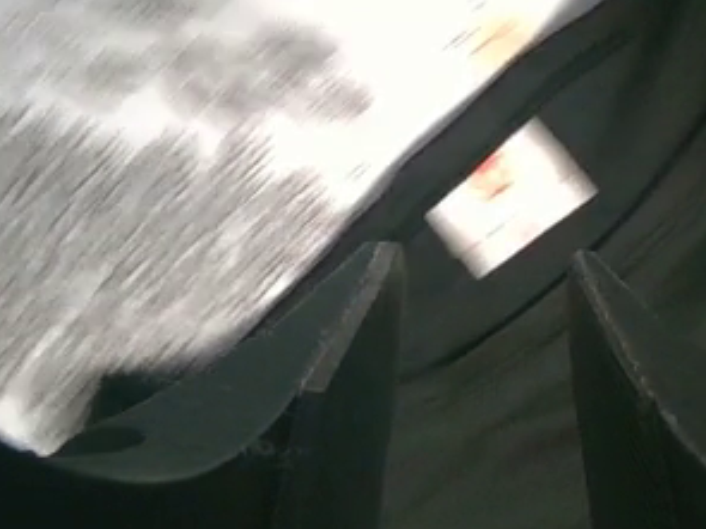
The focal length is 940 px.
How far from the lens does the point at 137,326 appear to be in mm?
236

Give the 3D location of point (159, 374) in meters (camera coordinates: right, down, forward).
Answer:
(-0.046, 0.026, 0.243)

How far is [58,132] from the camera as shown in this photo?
208 millimetres

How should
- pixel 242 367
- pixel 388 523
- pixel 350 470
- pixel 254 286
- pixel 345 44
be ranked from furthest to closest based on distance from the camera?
pixel 388 523 → pixel 254 286 → pixel 345 44 → pixel 350 470 → pixel 242 367

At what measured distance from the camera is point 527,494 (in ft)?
0.91

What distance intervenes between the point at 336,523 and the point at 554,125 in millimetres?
136

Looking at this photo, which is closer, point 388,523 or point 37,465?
point 37,465

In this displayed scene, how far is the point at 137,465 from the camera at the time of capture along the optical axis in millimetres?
68

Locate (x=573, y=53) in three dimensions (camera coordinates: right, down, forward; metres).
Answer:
(0.051, -0.049, 0.210)

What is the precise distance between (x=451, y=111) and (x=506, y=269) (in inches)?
1.85

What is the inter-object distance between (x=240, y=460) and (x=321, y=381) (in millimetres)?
27

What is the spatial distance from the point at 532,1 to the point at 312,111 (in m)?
0.06

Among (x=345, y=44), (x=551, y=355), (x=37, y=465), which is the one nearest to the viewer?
(x=37, y=465)

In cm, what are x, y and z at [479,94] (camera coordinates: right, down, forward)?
(2.9, -3.9, 21.4)

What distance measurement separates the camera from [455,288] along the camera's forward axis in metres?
0.24

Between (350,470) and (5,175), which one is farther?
(5,175)

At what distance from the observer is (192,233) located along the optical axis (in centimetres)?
22.4

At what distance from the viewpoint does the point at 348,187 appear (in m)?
0.22

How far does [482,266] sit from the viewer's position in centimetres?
23.9

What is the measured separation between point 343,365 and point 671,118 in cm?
14.6

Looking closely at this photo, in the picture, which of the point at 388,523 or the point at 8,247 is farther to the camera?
the point at 388,523

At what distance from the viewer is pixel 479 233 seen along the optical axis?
23.3cm
